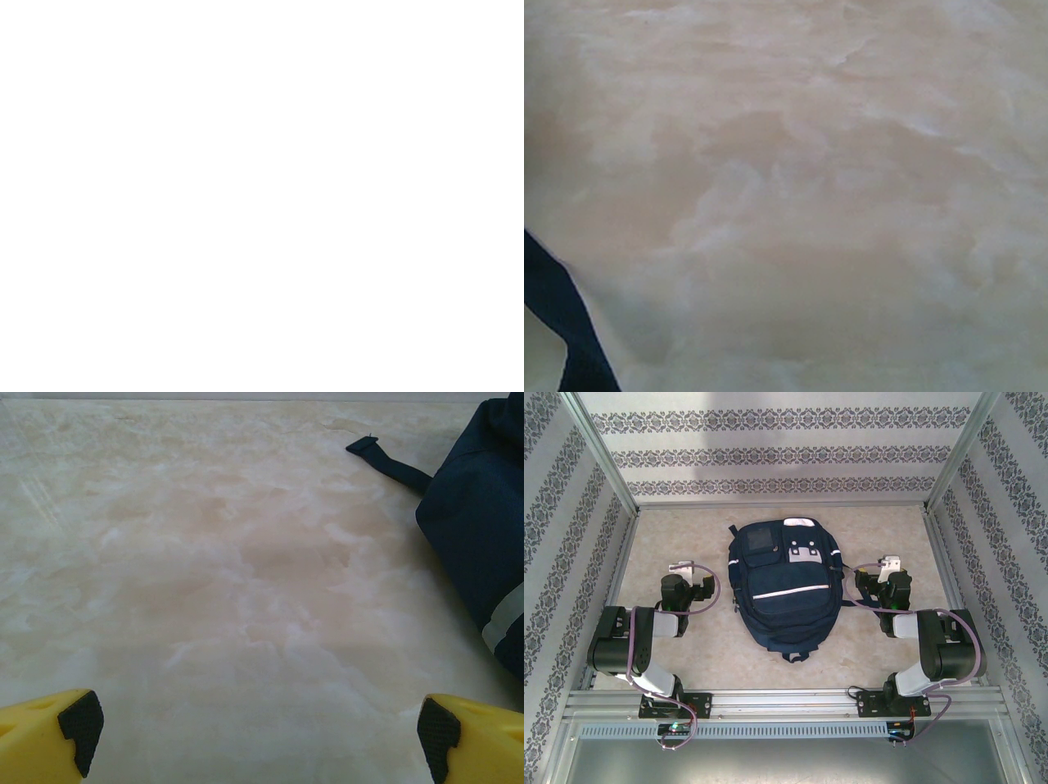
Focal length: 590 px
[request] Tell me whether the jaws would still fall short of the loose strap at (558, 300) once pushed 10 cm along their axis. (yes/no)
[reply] No
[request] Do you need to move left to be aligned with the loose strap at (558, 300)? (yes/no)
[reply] Yes
